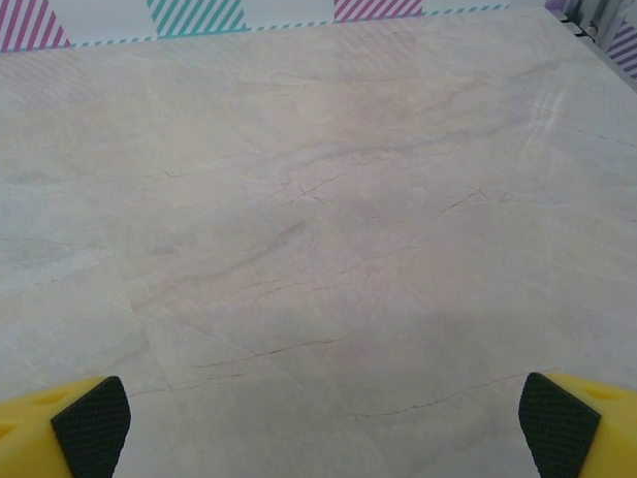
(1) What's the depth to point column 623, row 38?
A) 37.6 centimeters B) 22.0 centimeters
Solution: A
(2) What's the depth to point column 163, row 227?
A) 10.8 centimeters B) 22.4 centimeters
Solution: B
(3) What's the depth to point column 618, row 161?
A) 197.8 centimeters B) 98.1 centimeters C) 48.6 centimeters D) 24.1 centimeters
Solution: D
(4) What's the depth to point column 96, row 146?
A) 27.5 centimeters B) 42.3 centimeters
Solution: A
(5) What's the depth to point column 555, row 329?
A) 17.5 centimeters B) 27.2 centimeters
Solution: A
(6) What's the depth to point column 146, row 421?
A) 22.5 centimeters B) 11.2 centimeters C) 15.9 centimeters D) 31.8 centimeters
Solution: C
